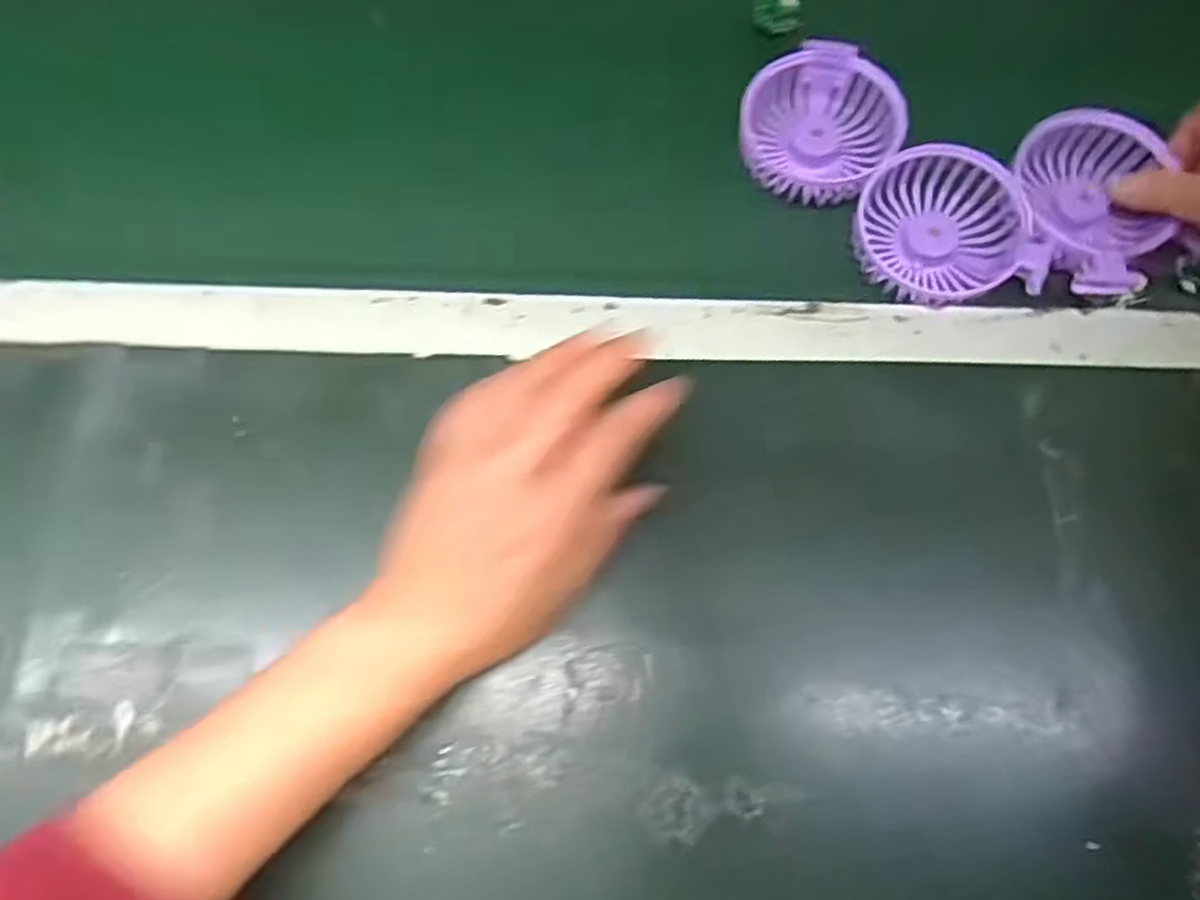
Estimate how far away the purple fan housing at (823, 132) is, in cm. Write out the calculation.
Endpoints: (738, 123), (909, 123)
True span ≈ 10.0 cm
Apparent span = 909 − 738 = 171 px
Focal length ≈ 760 px
Depth = focal length × true span / apparent span = 760 × 10.0 / 171 = 44.4 cm
